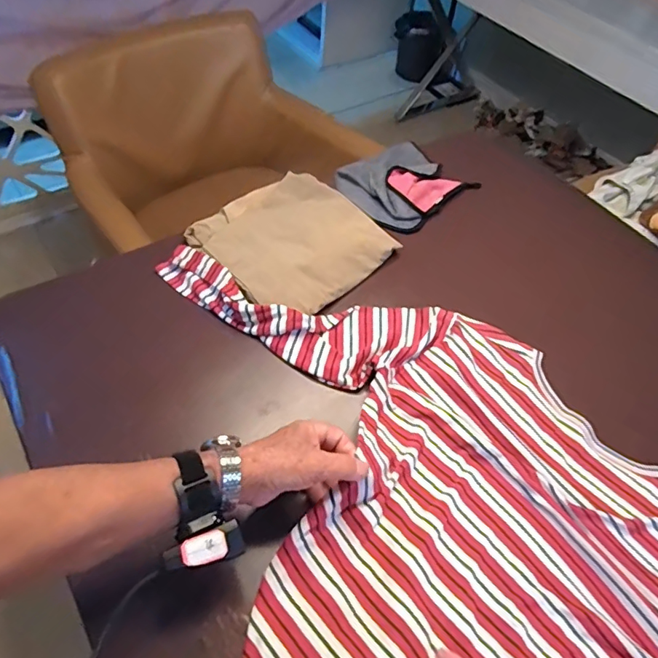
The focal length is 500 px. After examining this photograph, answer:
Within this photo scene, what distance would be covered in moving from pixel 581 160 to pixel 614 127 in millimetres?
184

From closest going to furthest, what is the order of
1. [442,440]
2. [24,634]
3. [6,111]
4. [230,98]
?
[442,440]
[24,634]
[230,98]
[6,111]

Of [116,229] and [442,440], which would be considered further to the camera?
[116,229]

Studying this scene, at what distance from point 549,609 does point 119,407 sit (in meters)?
0.665

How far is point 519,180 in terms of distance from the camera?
1.014m

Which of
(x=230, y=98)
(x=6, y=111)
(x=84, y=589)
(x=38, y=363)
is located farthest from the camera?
(x=6, y=111)

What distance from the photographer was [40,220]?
190.2cm

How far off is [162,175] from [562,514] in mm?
1247

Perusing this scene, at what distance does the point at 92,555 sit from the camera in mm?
398

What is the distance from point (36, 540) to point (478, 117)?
9.193ft

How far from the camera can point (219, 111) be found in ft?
4.437

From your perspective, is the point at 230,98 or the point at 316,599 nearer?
the point at 316,599

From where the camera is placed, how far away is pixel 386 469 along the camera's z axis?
22.41 inches

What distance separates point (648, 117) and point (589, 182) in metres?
1.312

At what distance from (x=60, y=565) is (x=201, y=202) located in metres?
1.198

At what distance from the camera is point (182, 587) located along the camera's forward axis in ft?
1.602

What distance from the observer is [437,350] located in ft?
2.278

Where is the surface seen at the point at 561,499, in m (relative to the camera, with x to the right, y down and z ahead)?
(0.266, 0.195, 0.570)

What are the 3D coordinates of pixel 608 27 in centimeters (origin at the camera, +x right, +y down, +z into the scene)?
(118.7, -128.0, 211.4)

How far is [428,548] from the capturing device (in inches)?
20.91

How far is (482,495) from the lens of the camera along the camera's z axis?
0.574 m

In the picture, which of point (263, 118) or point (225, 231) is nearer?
point (225, 231)

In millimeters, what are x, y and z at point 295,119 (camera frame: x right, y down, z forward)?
(-93, -589, 1402)
